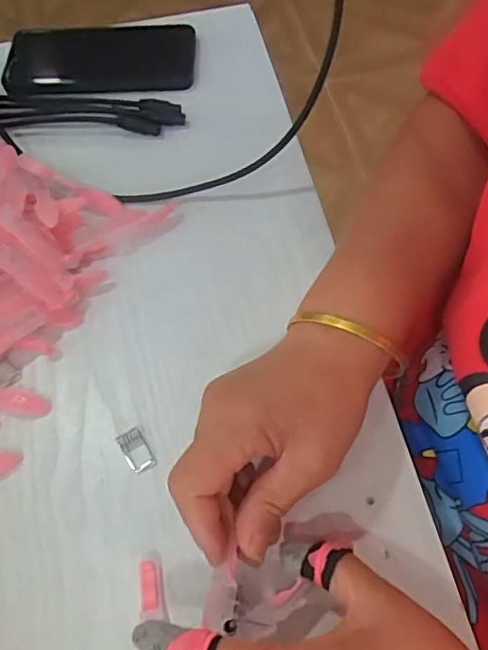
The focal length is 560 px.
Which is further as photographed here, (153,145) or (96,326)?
(153,145)

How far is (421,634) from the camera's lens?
0.223 meters

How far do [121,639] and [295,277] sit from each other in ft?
0.764

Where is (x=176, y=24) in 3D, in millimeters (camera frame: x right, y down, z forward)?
(-60, -266, 500)

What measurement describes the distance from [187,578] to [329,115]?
1481 mm

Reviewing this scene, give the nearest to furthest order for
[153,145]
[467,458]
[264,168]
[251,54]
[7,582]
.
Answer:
[7,582]
[467,458]
[264,168]
[153,145]
[251,54]

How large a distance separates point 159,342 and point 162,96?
0.221 metres

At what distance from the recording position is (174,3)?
191.3 cm

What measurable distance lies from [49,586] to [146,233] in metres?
0.225

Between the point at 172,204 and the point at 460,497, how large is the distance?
10.45 inches

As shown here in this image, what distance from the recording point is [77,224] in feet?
1.271

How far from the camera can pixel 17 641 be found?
27.0 cm

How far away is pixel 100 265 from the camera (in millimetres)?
385

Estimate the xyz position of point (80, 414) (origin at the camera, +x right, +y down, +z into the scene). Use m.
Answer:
(-0.095, 0.052, 0.327)

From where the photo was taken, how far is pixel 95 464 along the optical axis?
313 millimetres

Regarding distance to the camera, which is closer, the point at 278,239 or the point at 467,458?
the point at 467,458

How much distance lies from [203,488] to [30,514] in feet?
0.382

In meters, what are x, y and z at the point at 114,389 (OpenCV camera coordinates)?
(-0.077, 0.038, 0.335)

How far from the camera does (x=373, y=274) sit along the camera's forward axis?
0.297 metres

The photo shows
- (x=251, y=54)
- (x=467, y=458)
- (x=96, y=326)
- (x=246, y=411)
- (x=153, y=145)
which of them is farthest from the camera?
(x=251, y=54)

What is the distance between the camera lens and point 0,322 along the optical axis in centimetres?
33.5

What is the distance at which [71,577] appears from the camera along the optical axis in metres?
0.284

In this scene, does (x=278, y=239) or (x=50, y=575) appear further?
(x=278, y=239)
